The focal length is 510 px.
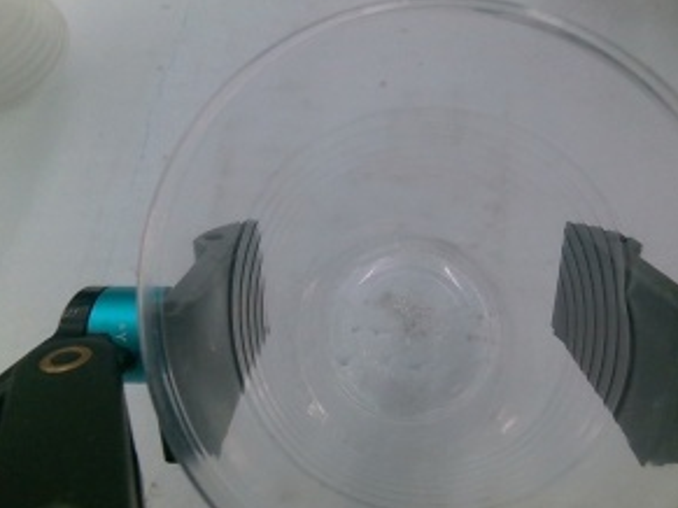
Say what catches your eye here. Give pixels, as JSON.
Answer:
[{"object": "clear plastic cup", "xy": [418, 168]}]

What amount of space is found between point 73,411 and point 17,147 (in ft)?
0.709

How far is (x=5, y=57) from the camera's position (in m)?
0.228

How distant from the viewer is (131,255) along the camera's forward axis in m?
0.213

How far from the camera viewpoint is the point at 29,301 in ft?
0.692

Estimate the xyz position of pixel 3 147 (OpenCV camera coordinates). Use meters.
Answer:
(-0.153, -0.048, 0.238)

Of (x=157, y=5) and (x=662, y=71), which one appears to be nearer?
(x=662, y=71)

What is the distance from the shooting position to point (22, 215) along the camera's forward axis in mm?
225

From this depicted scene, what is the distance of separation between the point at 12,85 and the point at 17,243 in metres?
0.076

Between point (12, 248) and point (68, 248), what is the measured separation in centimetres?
2.5

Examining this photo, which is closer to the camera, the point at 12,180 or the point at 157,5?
the point at 12,180

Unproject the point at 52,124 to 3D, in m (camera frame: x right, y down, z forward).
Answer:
(-0.132, -0.060, 0.239)

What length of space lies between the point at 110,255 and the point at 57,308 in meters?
0.029

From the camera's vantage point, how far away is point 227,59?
241mm

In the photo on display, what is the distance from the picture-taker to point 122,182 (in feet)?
0.738

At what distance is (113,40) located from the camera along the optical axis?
25.2cm

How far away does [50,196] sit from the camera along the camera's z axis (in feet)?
0.743
